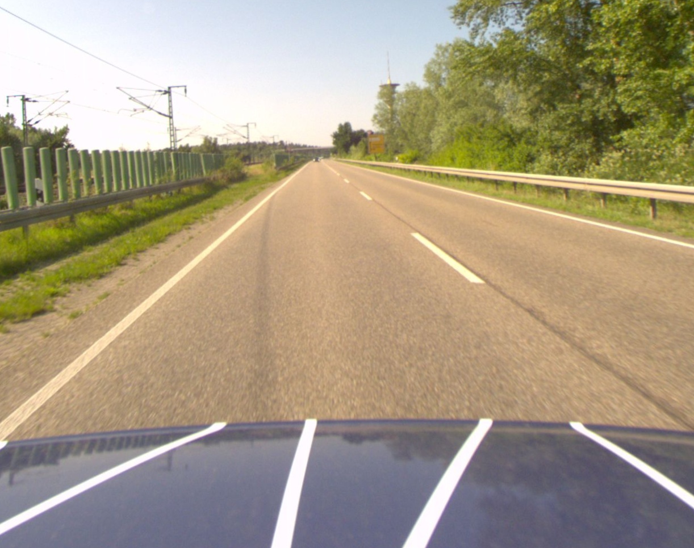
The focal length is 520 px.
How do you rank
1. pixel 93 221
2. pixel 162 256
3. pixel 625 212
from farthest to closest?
pixel 625 212, pixel 93 221, pixel 162 256

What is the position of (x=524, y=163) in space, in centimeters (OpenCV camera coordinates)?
(781, -494, 2298)

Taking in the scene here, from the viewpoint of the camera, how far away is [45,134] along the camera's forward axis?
6742 centimetres

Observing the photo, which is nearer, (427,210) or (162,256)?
(162,256)

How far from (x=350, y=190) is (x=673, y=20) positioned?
14.6m

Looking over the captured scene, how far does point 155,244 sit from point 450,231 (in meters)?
6.07

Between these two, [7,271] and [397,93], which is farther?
[397,93]

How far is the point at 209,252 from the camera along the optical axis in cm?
916

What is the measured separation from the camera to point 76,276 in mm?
7499

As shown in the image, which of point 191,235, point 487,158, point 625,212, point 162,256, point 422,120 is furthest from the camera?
point 422,120

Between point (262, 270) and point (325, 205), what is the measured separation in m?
9.69

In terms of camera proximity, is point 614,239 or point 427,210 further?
point 427,210

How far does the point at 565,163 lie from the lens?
77.5ft

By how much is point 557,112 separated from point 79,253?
23.5 metres

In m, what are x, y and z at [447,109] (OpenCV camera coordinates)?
(8.41, -13.80, 42.31)

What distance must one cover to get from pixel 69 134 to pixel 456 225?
245ft

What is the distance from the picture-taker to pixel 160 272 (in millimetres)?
7753

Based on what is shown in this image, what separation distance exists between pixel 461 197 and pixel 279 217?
312 inches

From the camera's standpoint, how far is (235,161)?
3406 centimetres

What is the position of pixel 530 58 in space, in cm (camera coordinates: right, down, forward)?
(841, -984, 2279)

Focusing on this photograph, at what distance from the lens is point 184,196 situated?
20643 millimetres

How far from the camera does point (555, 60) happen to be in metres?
22.6

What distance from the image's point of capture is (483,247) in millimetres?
9462
